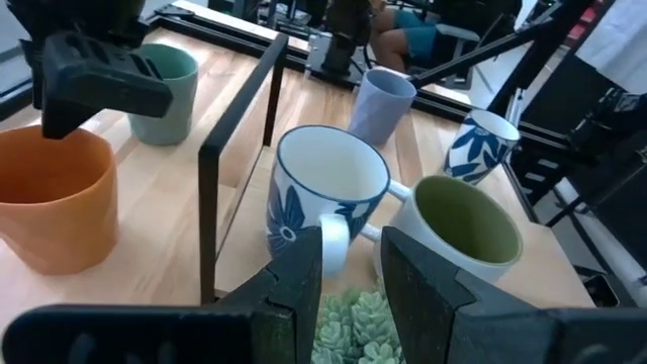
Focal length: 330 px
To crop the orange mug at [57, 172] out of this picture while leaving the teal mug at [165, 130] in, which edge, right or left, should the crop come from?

left

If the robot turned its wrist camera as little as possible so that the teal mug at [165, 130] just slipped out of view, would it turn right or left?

right

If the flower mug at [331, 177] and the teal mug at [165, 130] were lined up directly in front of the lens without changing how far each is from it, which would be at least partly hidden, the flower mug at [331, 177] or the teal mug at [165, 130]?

the teal mug

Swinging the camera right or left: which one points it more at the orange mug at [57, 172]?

left

